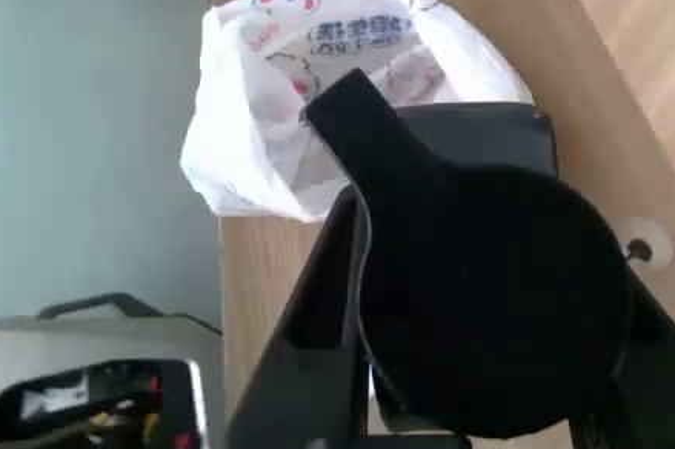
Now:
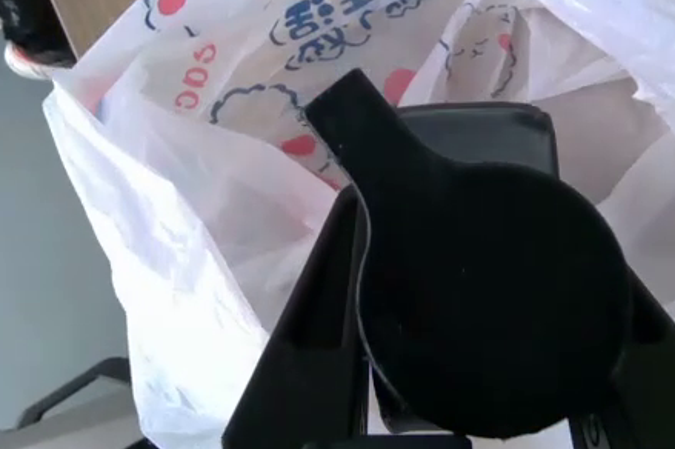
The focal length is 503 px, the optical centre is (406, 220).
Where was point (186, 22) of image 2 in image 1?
[269, 8]
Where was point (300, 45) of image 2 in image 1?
[320, 43]
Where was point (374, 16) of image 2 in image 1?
[363, 42]
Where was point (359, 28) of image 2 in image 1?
[354, 46]
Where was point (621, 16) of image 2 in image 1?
[454, 68]
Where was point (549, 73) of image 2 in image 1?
[443, 101]
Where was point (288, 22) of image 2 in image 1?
[319, 31]
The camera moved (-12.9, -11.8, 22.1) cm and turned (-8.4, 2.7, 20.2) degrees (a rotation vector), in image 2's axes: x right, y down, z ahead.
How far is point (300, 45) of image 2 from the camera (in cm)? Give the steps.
In image 1: (320, 43)
Lens distortion: small
Without the rotation = (320, 43) rotated by (8.4, -2.7, -20.2) degrees = (216, 3)
Parallax in x = 216 - 300 = -84 px
Pixels from centre = 216 - 406 = -190 px
Depth = (focal length * move right - pixels from centre * move ahead) / parallax = (503 * (-12.9) - (-190) * 22.1) / (-84) = (-6488.7 - (-4199)) / (-84) = -2289.7 / (-84) = 27.3 cm
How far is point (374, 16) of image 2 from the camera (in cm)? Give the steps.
In image 1: (363, 42)
Lens distortion: small
Without the rotation = (363, 42) rotated by (8.4, -2.7, -20.2) degrees = (259, -14)
Parallax in x = 259 - 374 = -115 px
Pixels from centre = 259 - 406 = -147 px
Depth = (focal length * move right - pixels from centre * move ahead) / parallax = (503 * (-12.9) - (-147) * 22.1) / (-115) = (-6488.7 - (-3248.7)) / (-115) = -3240 / (-115) = 28.2 cm
